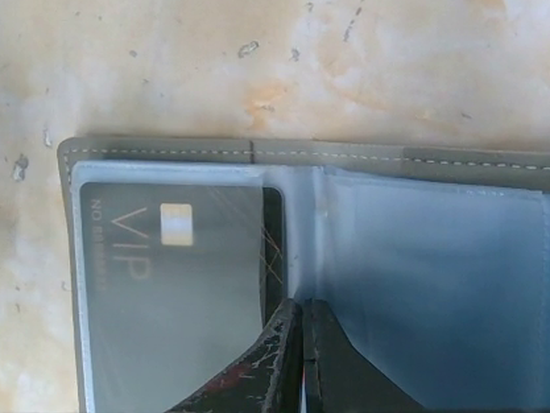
point (395, 217) camera range - 13.3 centimeters
point (28, 360)-point (453, 235) closer to camera - Point (453, 235)
point (1, 25) distance to camera - 18.0 centimeters
point (100, 45) depth estimate - 16.8 centimeters
viewer distance to point (252, 141) - 15.3 centimeters
point (392, 341) z-depth - 13.6 centimeters
point (453, 235) distance from point (1, 25) - 14.7 centimeters
